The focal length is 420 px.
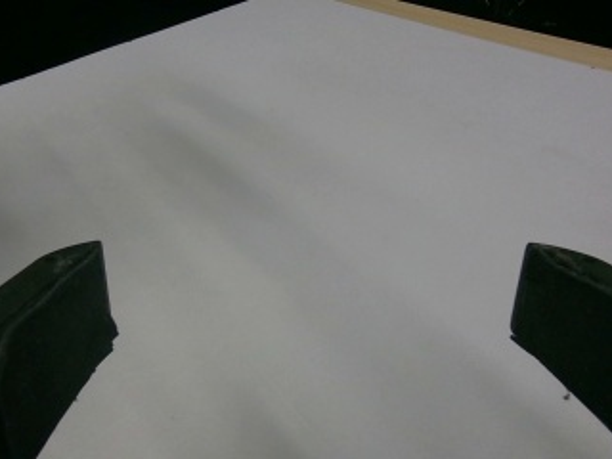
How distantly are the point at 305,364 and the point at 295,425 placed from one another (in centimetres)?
2.7

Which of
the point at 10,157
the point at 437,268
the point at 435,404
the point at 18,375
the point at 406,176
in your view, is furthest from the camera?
the point at 10,157

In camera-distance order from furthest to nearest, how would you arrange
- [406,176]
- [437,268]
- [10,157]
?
[10,157]
[406,176]
[437,268]

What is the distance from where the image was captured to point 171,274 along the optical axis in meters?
0.224

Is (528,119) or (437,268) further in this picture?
(528,119)

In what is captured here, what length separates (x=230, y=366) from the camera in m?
0.186

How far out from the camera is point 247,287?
0.709 feet

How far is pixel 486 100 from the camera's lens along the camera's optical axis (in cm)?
33.8

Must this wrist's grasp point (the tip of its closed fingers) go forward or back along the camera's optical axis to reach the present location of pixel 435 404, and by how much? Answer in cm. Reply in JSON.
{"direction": "forward", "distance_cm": 5.9}

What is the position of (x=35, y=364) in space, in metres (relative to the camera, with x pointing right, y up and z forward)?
(-0.041, -0.020, 0.060)

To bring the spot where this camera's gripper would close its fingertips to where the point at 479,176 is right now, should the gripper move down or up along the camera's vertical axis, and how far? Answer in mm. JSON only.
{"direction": "up", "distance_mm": 40}

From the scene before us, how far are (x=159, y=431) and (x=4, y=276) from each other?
14.2 centimetres

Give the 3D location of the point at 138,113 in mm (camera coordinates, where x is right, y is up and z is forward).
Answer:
(-146, 101, 350)

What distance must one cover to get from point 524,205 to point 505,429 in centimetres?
13.5

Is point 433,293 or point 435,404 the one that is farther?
point 433,293

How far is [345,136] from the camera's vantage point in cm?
31.2

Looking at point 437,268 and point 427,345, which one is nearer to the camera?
point 427,345

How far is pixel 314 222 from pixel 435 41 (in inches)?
11.02

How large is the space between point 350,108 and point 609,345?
29.5 centimetres

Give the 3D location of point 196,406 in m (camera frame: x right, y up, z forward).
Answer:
(-0.047, -0.075, 0.173)

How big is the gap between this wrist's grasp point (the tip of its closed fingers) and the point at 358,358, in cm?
9.3

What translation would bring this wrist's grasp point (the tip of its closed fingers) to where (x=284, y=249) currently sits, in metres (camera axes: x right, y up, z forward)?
(-0.012, -0.005, 0.121)

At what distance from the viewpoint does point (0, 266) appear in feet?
0.760

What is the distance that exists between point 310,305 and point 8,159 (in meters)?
0.274

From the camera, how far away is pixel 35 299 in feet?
0.201

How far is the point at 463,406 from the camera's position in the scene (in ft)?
0.562

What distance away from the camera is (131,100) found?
0.367m
